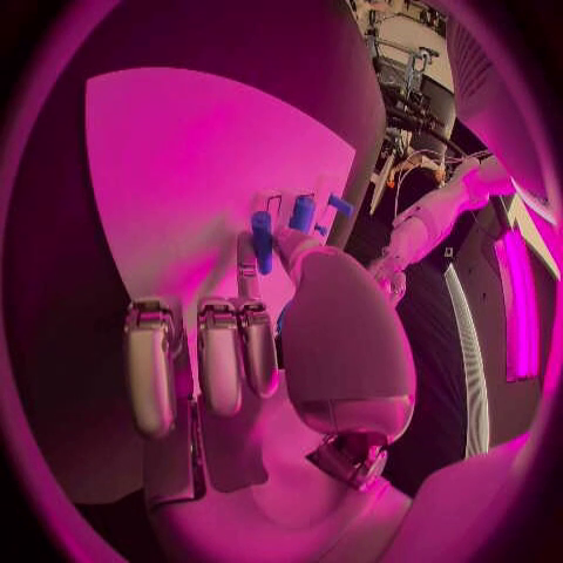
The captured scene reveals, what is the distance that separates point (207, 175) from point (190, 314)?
0.307 ft

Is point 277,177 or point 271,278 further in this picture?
point 271,278

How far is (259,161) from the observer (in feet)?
0.360

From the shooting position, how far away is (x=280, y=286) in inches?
10.45

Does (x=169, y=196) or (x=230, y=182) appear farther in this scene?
(x=230, y=182)

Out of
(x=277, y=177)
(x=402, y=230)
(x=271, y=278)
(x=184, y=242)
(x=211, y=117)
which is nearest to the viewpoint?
(x=211, y=117)

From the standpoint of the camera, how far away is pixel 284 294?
302 mm

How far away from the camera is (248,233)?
5.24 inches

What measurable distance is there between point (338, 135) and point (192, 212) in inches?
8.47

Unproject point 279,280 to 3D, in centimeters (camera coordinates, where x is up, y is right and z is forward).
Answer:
(0.0, 0.4, 25.1)

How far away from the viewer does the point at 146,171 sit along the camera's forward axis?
0.178 feet

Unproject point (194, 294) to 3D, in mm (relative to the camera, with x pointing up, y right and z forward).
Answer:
(-10, -69, 120)

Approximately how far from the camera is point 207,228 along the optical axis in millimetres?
103

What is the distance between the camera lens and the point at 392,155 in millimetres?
1039

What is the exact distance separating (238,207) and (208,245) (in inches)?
1.33

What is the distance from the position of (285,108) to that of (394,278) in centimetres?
38.9

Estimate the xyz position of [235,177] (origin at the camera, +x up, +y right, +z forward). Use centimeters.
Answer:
(5.8, -3.0, 10.1)

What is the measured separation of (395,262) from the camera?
0.333 meters

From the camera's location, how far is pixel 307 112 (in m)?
0.118

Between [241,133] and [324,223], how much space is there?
233 mm

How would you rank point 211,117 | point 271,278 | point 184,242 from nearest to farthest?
point 211,117 → point 184,242 → point 271,278

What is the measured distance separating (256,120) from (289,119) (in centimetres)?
3.8

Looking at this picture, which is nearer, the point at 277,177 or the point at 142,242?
the point at 142,242
